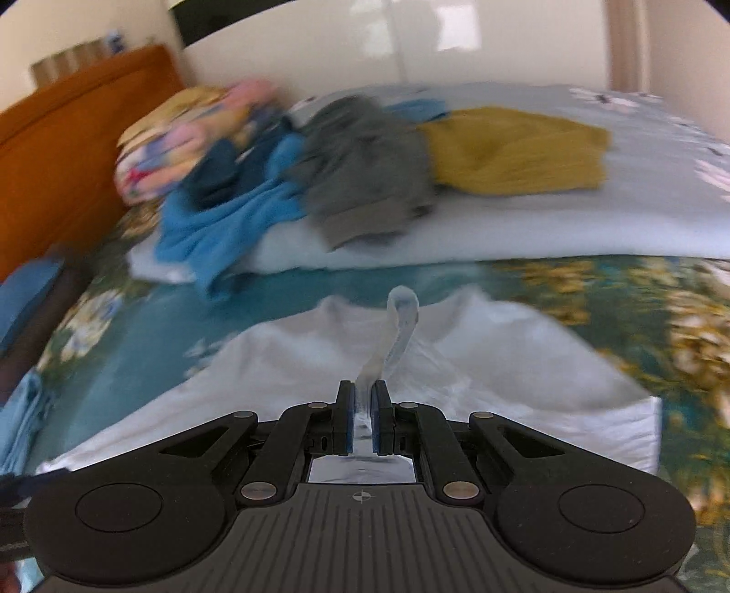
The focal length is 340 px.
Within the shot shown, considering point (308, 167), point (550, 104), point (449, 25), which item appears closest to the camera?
point (308, 167)

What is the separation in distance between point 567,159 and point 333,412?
1.516 ft

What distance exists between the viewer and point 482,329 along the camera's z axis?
0.318 metres

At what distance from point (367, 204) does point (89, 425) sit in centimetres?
49.3

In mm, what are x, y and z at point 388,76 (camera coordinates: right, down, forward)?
(125, -1084, 1299)

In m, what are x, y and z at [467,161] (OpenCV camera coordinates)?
(0.149, -0.210, 0.427)

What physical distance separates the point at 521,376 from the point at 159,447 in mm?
275

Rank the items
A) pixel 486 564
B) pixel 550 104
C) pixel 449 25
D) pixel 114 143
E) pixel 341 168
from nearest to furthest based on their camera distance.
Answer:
pixel 486 564
pixel 341 168
pixel 550 104
pixel 114 143
pixel 449 25

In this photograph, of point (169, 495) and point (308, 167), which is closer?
point (169, 495)

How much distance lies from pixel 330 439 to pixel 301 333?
0.940 feet

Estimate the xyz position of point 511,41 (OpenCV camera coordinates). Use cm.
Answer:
(66.7, -120.2, 104.3)

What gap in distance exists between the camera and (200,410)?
34.5 cm

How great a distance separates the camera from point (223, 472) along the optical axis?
0.064 metres

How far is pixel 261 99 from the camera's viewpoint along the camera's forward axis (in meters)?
1.078

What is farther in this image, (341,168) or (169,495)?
(341,168)

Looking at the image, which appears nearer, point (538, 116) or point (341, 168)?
point (341, 168)

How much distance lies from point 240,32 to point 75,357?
5.307ft

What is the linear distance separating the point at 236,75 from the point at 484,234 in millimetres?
1673

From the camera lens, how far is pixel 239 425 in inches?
3.21

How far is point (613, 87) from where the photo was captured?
3.383 feet

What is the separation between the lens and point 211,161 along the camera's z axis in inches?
23.78

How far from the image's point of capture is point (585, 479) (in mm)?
53

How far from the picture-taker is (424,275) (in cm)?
40.7
